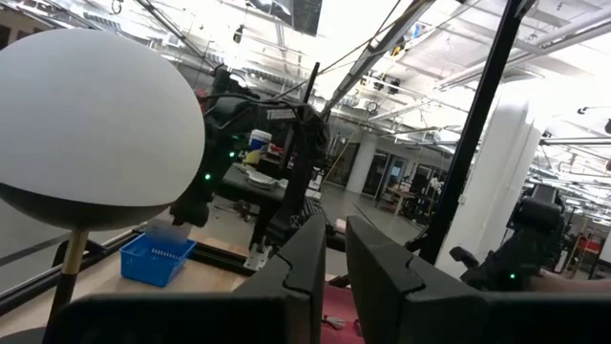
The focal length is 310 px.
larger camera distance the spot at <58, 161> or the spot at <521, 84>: The spot at <521, 84>
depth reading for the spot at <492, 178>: 134.3 inches
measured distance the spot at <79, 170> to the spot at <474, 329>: 12.1 inches
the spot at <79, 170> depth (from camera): 10.2 inches
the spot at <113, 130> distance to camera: 11.0 inches
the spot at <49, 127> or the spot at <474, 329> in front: The spot at <474, 329>
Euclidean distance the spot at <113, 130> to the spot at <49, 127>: 1.8 inches
